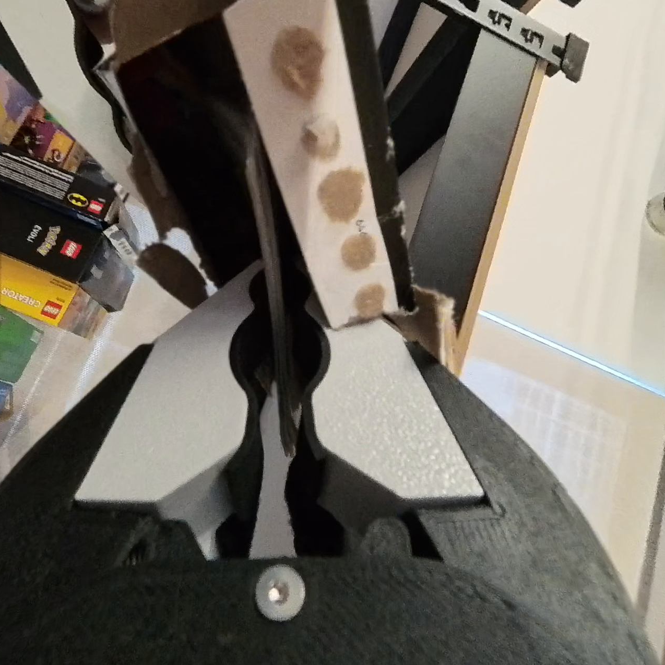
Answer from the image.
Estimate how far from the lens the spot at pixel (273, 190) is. The camera is 8.6 centimeters from the spot at pixel (273, 190).
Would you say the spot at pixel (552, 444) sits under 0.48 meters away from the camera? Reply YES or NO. NO
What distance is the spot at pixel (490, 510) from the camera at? Close to 6.9 centimeters.
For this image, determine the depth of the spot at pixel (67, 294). Its depth is about 51.1 centimeters.
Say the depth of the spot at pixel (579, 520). Depth: 6.9 centimeters.
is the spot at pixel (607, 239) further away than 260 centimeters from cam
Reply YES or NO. NO
